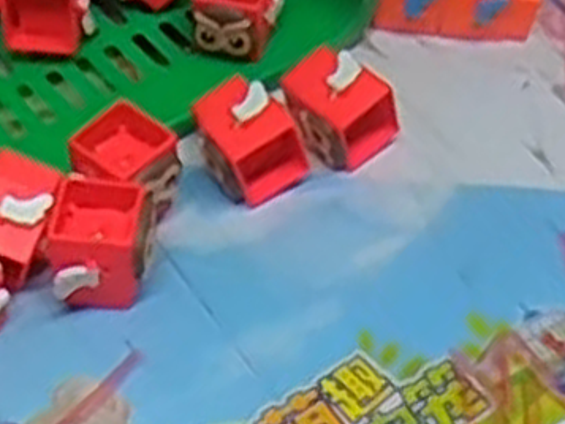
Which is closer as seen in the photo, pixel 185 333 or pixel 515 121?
pixel 185 333

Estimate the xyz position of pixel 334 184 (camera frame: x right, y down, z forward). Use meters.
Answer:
(0.023, -0.012, 0.533)

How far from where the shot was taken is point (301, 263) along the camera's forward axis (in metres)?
0.500

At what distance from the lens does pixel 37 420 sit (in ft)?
1.481

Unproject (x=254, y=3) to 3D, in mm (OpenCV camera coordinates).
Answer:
(-13, -93, 545)

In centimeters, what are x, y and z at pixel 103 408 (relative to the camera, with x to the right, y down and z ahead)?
(-6.7, 7.4, 45.4)

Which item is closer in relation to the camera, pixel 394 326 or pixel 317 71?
pixel 394 326

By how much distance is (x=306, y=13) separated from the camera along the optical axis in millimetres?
593

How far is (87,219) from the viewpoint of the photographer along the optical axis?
1.555 ft

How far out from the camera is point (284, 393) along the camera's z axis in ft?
1.503

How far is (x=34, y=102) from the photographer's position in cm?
54.6

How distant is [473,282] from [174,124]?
0.481 feet

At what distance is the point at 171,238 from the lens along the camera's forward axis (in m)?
0.512

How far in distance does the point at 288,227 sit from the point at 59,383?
119mm

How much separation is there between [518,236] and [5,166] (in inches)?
8.50

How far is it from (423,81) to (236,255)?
5.54 inches

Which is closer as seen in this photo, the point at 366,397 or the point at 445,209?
the point at 366,397

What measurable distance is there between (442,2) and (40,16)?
7.42 inches

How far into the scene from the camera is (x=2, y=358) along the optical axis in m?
0.472

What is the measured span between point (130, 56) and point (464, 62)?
162mm

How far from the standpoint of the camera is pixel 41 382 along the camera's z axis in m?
0.462
